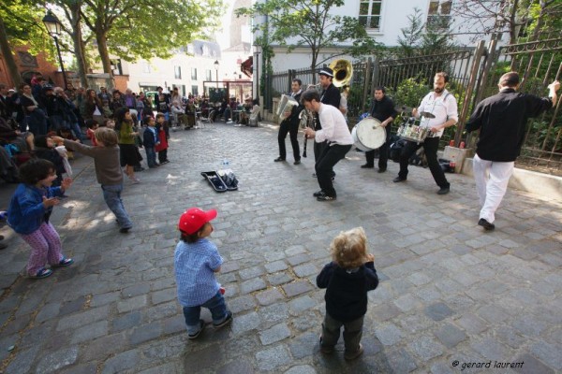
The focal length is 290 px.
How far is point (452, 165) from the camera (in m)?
6.63
